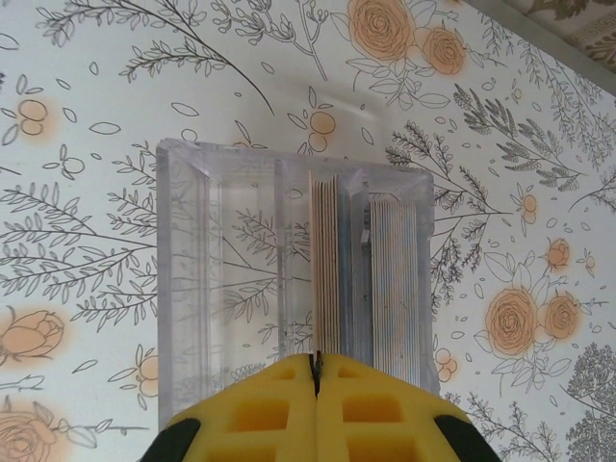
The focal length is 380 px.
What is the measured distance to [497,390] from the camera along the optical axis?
0.694ft

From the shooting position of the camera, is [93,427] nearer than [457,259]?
Yes

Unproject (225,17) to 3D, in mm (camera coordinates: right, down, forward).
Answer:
(-38, -96, 167)

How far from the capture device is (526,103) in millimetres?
229

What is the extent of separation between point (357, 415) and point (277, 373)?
0.062 feet

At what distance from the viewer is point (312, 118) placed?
180mm

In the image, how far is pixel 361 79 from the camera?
0.190 m

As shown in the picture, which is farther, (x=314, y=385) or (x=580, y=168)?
(x=580, y=168)

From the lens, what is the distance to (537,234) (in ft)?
0.747

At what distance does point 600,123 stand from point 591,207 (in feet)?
0.193

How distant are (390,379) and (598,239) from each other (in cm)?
24.6

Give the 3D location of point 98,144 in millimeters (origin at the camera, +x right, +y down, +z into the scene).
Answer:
(-84, -34, 148)

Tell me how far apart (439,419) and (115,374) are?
0.433ft

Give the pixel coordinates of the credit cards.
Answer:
(327, 260)

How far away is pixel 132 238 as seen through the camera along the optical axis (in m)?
0.150

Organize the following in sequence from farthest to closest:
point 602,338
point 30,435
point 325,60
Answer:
1. point 602,338
2. point 325,60
3. point 30,435

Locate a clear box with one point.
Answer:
(241, 269)

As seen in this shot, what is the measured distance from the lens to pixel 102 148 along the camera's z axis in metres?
0.148

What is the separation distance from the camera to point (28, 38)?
0.462 feet
